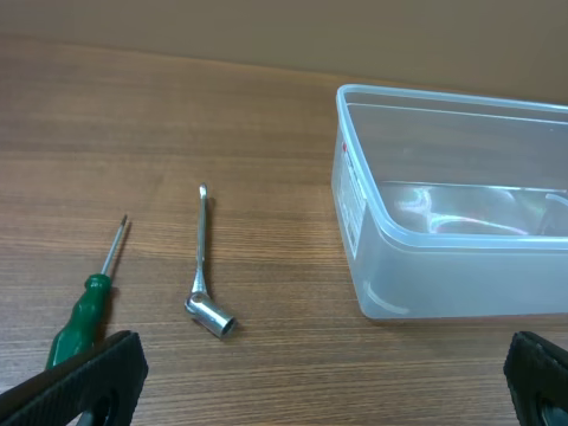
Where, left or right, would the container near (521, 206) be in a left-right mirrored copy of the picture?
Left.
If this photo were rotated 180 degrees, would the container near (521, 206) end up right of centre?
No.
